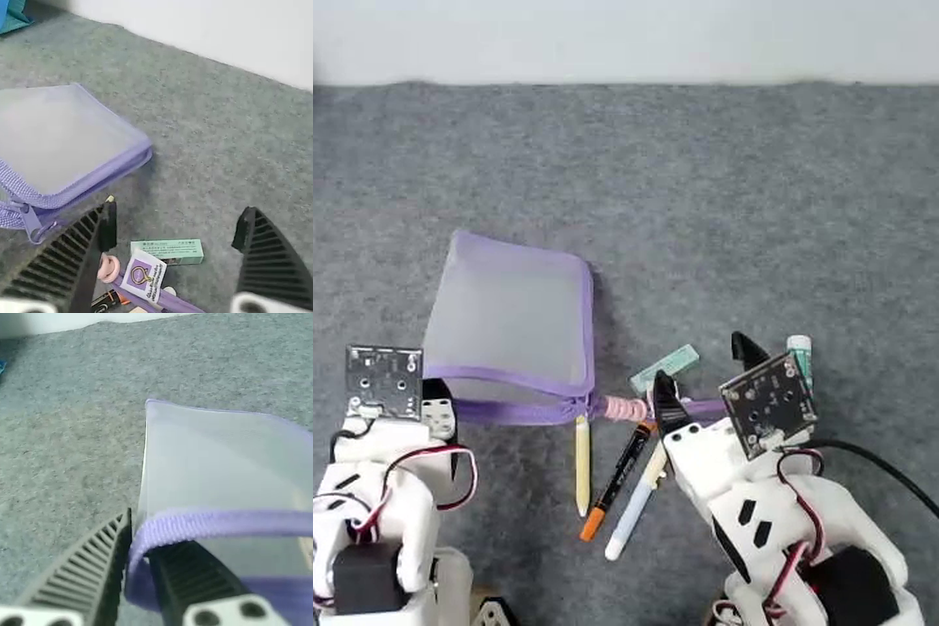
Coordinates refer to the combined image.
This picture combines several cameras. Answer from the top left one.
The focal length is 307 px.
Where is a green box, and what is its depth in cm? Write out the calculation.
Location: (166, 251)
Endpoints: (166, 239), (167, 264)
Apparent size = √((167 - 166)² + (264 - 239)²) = 25 px
True size ≈ 2.0 cm
Depth = focal length · true size / apparent size = 307 · 2.0 / 25 = 24.6 cm
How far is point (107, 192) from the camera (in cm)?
30.5
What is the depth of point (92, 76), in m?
0.437
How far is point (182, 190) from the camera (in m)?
0.314
